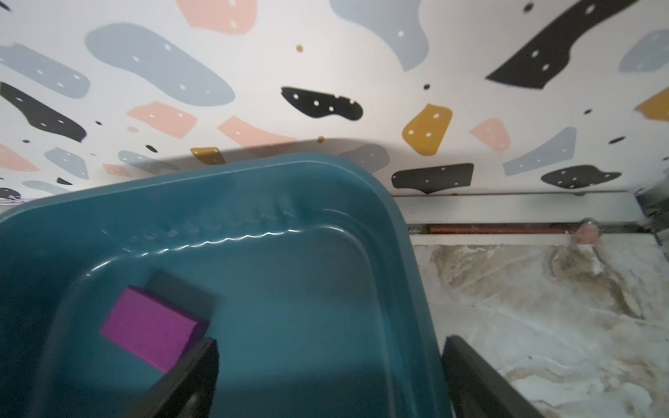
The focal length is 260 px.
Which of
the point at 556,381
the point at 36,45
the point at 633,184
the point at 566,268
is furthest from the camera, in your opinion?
the point at 633,184

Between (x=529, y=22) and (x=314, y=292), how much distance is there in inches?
6.34

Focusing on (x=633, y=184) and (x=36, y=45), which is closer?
(x=36, y=45)

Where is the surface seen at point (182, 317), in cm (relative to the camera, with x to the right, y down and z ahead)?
(-9.2, 6.1, 15.9)

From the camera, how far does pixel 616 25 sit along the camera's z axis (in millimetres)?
103

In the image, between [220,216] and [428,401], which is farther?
[220,216]

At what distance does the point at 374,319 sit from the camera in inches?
6.19

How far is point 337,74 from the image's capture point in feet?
0.413

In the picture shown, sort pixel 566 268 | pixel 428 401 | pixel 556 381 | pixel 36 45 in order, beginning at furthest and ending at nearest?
pixel 566 268, pixel 556 381, pixel 36 45, pixel 428 401

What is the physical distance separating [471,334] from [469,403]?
0.086 meters

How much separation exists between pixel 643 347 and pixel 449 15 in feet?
0.629

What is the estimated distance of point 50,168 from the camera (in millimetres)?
207

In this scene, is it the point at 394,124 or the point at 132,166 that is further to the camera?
the point at 132,166

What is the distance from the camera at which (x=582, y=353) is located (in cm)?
14.9

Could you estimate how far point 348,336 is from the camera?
0.156 meters

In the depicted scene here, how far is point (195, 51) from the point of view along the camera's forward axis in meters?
0.118

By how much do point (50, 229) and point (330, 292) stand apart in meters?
0.171

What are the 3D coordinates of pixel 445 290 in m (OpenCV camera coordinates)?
(0.070, 0.048, 0.168)

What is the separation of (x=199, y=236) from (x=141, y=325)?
57 millimetres

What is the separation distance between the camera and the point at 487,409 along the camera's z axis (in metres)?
0.073

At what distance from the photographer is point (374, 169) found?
188 millimetres

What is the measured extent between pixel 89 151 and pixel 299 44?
179 mm

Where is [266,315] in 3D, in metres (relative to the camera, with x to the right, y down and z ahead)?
(-0.042, 0.061, 0.164)
